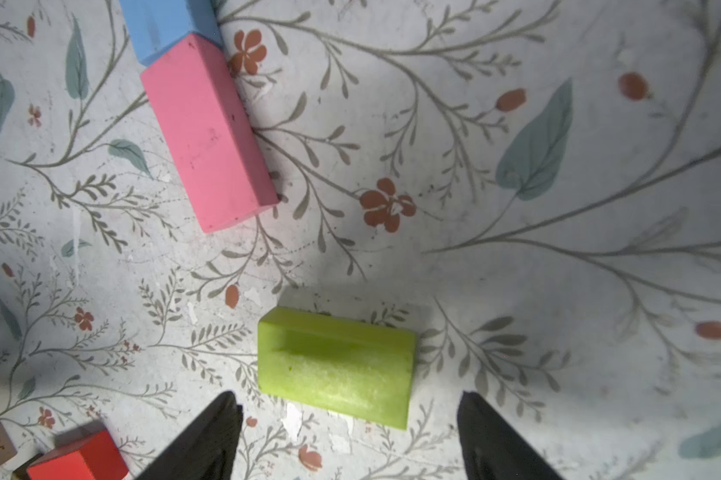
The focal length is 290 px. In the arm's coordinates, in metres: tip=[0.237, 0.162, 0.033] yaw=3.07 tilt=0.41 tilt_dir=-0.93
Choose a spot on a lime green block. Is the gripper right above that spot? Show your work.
Lime green block: at (337, 364)
Going straight down, the gripper lands at: (362, 386)
Error right in the image ≈ -0.009 m
Error up in the image ≈ 0.006 m
Image right, in the arm's axes = (cos(yaw), sin(yaw)) = (cos(3.07), sin(3.07)) = (-0.997, 0.072)
Image up, in the arm's axes = (-sin(yaw), cos(yaw)) = (-0.072, -0.997)
Move = error right × image right + error up × image up = -0.009 × (-0.997, 0.072) + 0.006 × (-0.072, -0.997) = (0.009, -0.007) m
Goal = tip + move = (0.237, 0.162) + (0.009, -0.007) = (0.246, 0.155) m
Length of the move = √(0.009² + (-0.007)²) = 0.011 m
Lined up (within 0.02 m)? 0.011 < 0.02, so yes
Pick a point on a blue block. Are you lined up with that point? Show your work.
Blue block: at (164, 14)
Going straight down, the gripper lands at: (362, 386)
Error right in the image ≈ -0.071 m
Error up in the image ≈ 0.122 m
Image right, in the arm's axes = (cos(yaw), sin(yaw)) = (cos(3.07), sin(3.07)) = (-0.997, 0.072)
Image up, in the arm's axes = (-sin(yaw), cos(yaw)) = (-0.072, -0.997)
Move = error right × image right + error up × image up = -0.071 × (-0.997, 0.072) + 0.122 × (-0.072, -0.997) = (0.062, -0.127) m
Goal = tip + move = (0.237, 0.162) + (0.062, -0.127) = (0.299, 0.035) m
Length of the move = √(0.062² + (-0.127)²) = 0.141 m
Lined up (within 0.02 m)? 0.141 ≥ 0.02, so no
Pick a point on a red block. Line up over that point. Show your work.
Red block: at (77, 472)
Going straight down, the gripper lands at: (362, 386)
Error right in the image ≈ -0.166 m
Error up in the image ≈ -0.082 m
Image right, in the arm's axes = (cos(yaw), sin(yaw)) = (cos(3.07), sin(3.07)) = (-0.997, 0.072)
Image up, in the arm's axes = (-sin(yaw), cos(yaw)) = (-0.072, -0.997)
Move = error right × image right + error up × image up = -0.166 × (-0.997, 0.072) + (-0.082) × (-0.072, -0.997) = (0.171, 0.070) m
Goal = tip + move = (0.237, 0.162) + (0.171, 0.070) = (0.408, 0.232) m
Length of the move = √(0.171² + 0.070²) = 0.185 m
Lined up before the move (within 0.02 m)? 0.185 ≥ 0.02, so no
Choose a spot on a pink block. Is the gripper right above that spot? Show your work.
Pink block: at (187, 82)
Going straight down, the gripper lands at: (362, 386)
Error right in the image ≈ -0.063 m
Error up in the image ≈ 0.101 m
Image right, in the arm's axes = (cos(yaw), sin(yaw)) = (cos(3.07), sin(3.07)) = (-0.997, 0.072)
Image up, in the arm's axes = (-sin(yaw), cos(yaw)) = (-0.072, -0.997)
Move = error right × image right + error up × image up = -0.063 × (-0.997, 0.072) + 0.101 × (-0.072, -0.997) = (0.056, -0.105) m
Goal = tip + move = (0.237, 0.162) + (0.056, -0.105) = (0.293, 0.057) m
Length of the move = √(0.056² + (-0.105)²) = 0.119 m
Lined up (within 0.02 m)? 0.119 ≥ 0.02, so no
